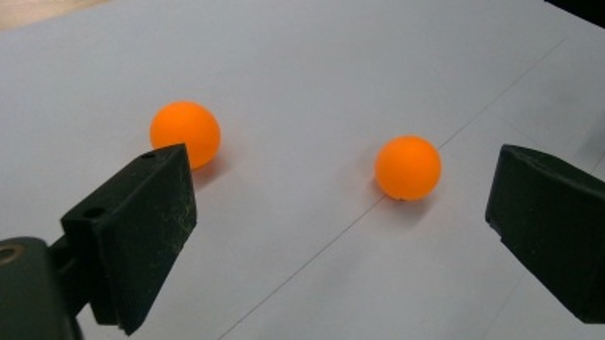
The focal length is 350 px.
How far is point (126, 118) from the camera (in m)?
0.235
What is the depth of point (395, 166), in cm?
20.0
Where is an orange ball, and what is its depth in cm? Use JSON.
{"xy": [409, 160], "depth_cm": 19.8}
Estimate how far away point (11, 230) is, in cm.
18.2
